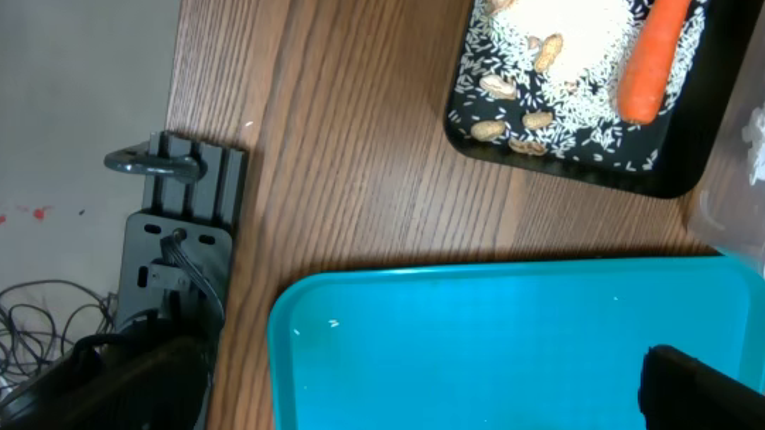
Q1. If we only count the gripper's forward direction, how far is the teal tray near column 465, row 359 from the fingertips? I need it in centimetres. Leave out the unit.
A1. 21.1

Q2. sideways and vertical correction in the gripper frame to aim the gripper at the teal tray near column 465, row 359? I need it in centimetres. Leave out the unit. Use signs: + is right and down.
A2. [3.4, 21.1]

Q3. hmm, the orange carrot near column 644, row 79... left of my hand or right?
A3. right

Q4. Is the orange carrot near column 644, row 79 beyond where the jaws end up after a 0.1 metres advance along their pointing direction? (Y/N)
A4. Y

